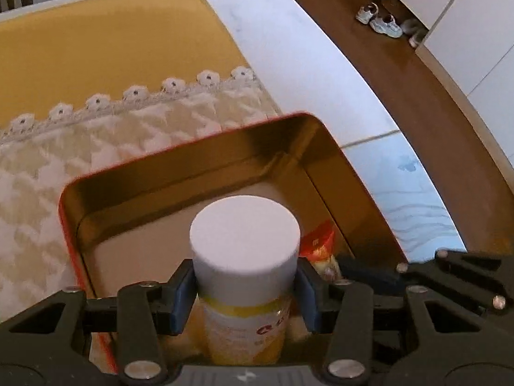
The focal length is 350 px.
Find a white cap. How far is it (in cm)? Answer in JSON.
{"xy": [244, 240], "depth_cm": 12.9}
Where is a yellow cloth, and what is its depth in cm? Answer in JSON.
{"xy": [28, 63], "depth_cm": 28.3}
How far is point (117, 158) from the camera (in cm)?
26.4
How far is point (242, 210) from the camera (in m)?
0.141
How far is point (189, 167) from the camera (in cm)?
23.8
